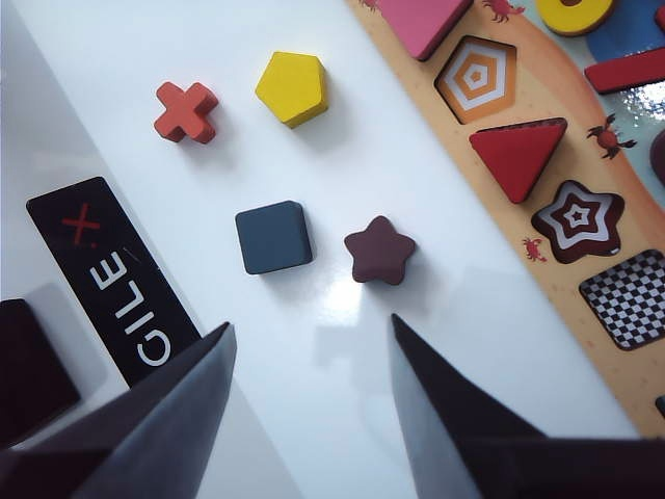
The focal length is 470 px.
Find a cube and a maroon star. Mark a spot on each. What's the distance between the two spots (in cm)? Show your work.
Cube: pixel (273, 237), depth ≈ 24.2 cm
Maroon star: pixel (380, 251), depth ≈ 23.0 cm
Difference across the image ≈ 5.4 cm
Depth difference = 24.2 - 23.0 = 1.2 cm
Total distance = √(difference across the image² + depth difference²) = √(5.4² + 1.2²) = 5.5 cm
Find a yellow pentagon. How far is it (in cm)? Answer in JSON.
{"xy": [293, 88], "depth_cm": 24.1}
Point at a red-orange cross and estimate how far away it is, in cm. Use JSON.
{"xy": [188, 112], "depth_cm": 25.3}
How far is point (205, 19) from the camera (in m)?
0.26
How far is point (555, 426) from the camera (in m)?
0.22
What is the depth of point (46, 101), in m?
0.32
